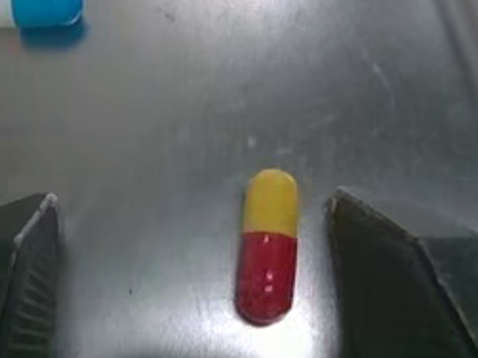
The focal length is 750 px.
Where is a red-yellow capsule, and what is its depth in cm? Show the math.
Location: (271, 198)
Edges: (261, 324), (276, 171)
Span in the image = √((276 − 261)² + (324 − 171)²) = 154 px
Real span ≈ 2.1 cm
Depth = focal length × real span / span in the image = 750 × 2.1 / 154 = 10.2 cm
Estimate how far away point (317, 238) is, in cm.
10.1
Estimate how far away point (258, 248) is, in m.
0.098
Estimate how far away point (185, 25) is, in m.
0.117
